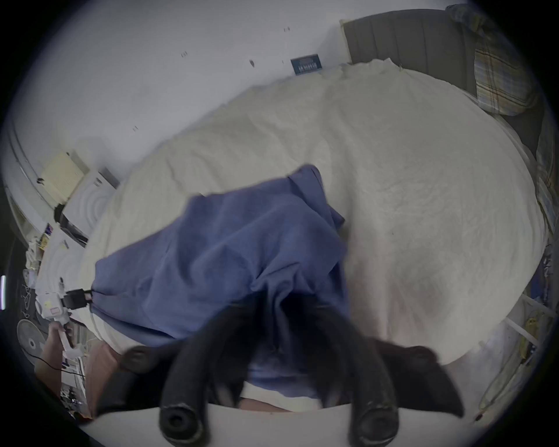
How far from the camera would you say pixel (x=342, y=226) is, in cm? Looks like 13.3 centimetres.
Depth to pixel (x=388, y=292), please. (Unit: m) The depth is 0.094 metres.
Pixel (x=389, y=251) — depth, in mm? That's 106 millimetres.
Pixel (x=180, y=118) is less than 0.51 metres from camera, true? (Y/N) N
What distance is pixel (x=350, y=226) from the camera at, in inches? Around 5.1 inches.
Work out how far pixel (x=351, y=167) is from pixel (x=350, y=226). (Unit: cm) 7.0 centimetres or so.
